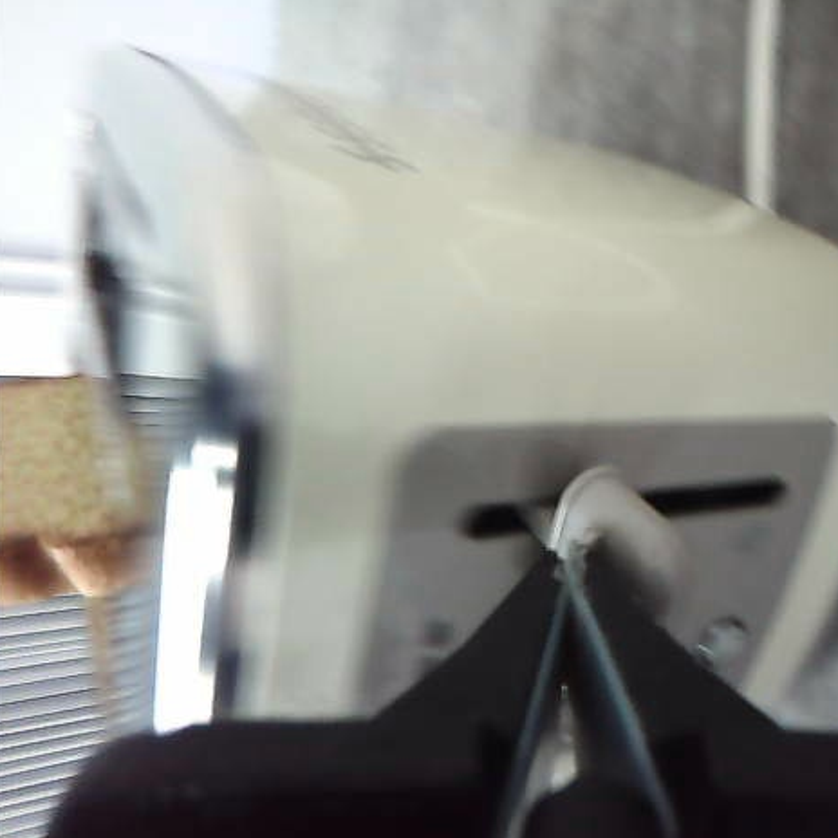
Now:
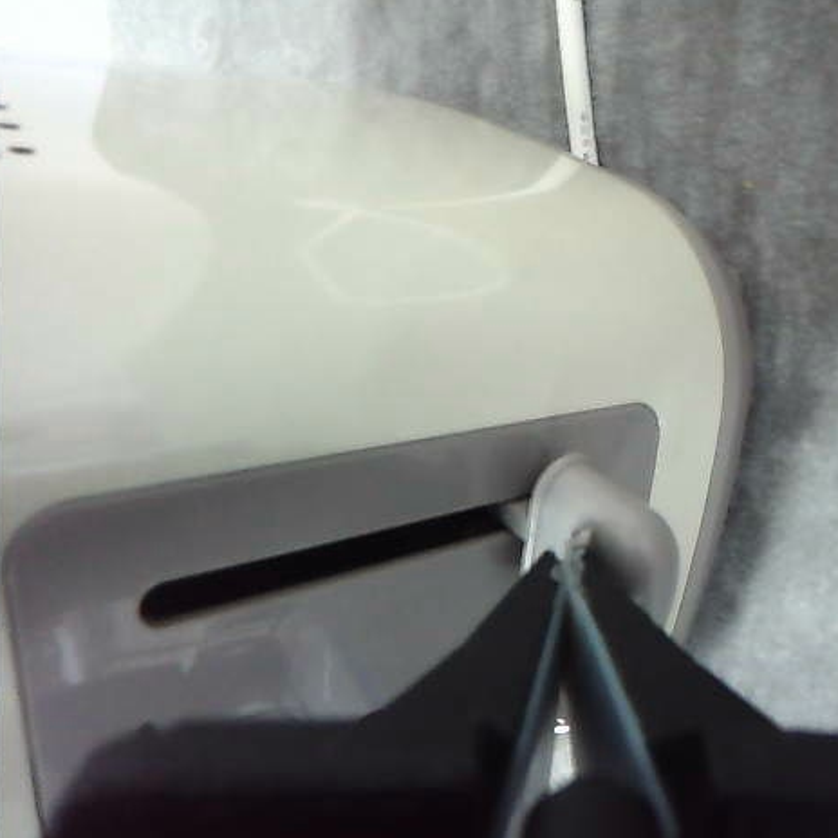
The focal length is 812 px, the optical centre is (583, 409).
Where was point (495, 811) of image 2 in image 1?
on the gripper
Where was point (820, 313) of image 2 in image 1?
out of view
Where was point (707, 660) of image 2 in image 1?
[829, 671]
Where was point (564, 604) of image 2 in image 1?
on the gripper
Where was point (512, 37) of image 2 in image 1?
[700, 105]
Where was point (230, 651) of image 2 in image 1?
hidden
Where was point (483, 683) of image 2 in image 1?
on the gripper
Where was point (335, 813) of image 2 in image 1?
on the gripper
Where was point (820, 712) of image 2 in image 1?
out of view
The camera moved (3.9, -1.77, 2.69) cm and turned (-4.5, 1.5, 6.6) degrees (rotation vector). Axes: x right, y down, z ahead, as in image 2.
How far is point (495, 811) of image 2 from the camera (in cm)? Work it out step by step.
Same point in image 1: it moves with the camera, so can't triangulate
Depth ≈ 6.7 cm
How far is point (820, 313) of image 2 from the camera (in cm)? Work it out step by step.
Same point in image 1: out of view, so can't triangulate
Depth ≈ 17.3 cm
